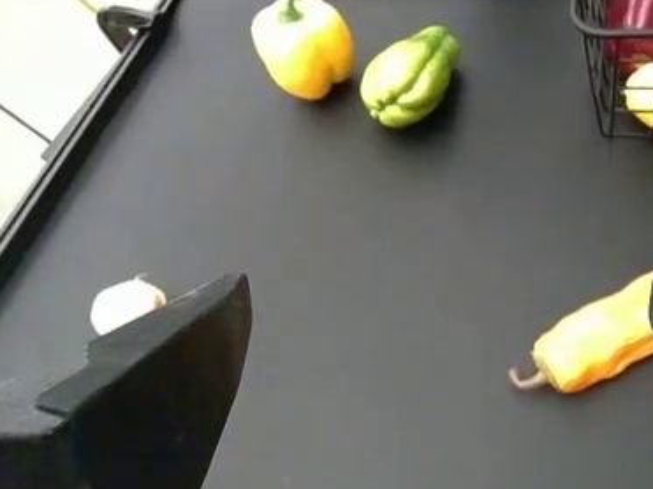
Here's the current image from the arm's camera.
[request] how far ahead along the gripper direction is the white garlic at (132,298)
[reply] 0.25 m
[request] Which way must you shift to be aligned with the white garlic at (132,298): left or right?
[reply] Left
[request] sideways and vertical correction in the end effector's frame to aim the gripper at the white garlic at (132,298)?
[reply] Left 0.19 m and down 0.14 m
